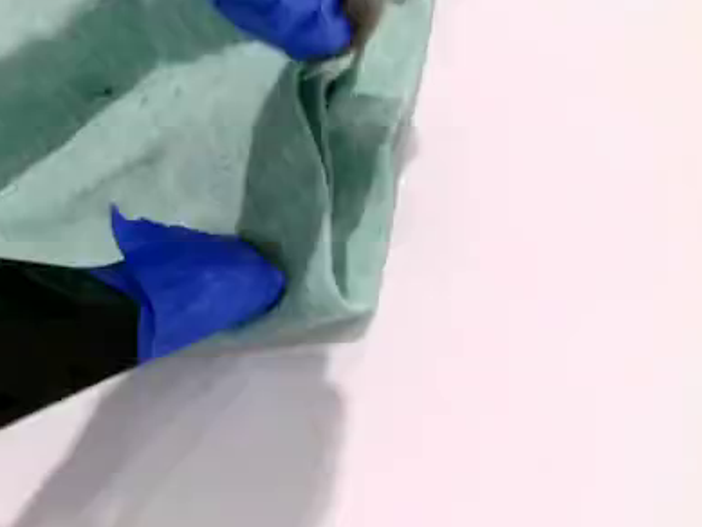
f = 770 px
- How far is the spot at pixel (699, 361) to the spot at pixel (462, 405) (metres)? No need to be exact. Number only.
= 0.04
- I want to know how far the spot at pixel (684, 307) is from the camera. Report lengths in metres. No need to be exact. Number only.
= 0.14
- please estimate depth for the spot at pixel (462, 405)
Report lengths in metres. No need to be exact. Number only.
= 0.14
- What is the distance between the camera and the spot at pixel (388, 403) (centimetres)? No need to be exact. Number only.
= 14
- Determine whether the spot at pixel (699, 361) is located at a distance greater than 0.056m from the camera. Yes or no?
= yes
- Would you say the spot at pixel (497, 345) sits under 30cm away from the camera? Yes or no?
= yes
